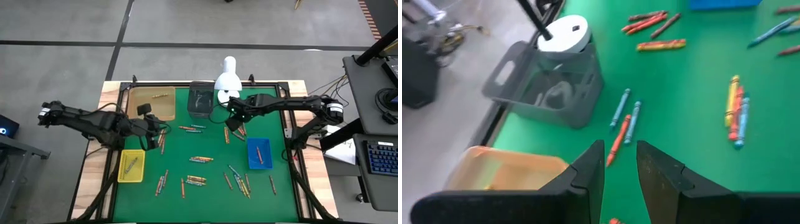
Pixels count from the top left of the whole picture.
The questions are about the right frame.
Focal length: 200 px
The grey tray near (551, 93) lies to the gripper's left.
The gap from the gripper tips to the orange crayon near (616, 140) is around 22.0 cm.
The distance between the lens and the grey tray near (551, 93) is 42.6 cm.
